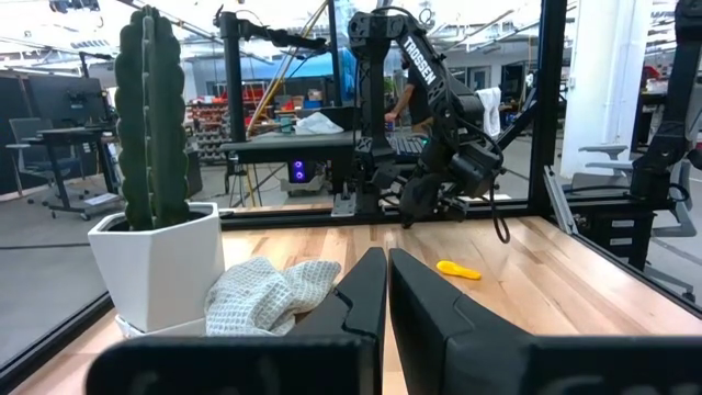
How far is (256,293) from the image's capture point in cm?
38.7

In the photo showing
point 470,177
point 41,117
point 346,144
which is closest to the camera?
point 470,177

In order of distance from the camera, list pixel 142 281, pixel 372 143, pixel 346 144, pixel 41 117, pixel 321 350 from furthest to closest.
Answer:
pixel 41 117
pixel 346 144
pixel 372 143
pixel 142 281
pixel 321 350

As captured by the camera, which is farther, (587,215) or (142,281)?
(587,215)

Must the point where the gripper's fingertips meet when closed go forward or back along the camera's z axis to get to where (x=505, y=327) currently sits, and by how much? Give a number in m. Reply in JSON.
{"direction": "back", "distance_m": 0.048}

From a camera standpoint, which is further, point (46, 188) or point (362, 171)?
point (46, 188)

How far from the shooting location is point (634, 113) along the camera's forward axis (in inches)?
123.59

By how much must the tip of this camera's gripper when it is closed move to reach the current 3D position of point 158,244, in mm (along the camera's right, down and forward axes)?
(-213, 26, 256)

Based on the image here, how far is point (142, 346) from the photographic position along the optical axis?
3.5 cm

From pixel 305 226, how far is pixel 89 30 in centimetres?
522.3

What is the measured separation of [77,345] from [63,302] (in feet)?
7.192

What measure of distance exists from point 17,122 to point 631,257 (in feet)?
15.990

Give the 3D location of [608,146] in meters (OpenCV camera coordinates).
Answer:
(1.676, -0.360, 2.320)

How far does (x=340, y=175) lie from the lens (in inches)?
42.47

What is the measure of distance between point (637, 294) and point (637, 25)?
3558 millimetres

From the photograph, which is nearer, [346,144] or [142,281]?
[142,281]

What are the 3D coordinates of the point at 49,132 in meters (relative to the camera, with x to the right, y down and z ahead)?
(-2.896, -0.654, 3.342)

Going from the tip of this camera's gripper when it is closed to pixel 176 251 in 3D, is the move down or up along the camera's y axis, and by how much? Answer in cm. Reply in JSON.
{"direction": "down", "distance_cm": 3.6}

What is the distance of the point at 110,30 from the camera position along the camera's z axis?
4.351 metres

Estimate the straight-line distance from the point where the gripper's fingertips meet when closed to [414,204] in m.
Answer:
0.592

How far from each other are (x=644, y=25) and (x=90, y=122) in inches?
204.63

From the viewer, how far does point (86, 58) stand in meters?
4.412

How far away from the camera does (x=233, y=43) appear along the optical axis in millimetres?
1085

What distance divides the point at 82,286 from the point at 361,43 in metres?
2.472

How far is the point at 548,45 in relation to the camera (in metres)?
0.686

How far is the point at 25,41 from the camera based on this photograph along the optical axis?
4.313 meters

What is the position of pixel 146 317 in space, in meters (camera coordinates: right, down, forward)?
(-0.226, 0.127, 0.384)
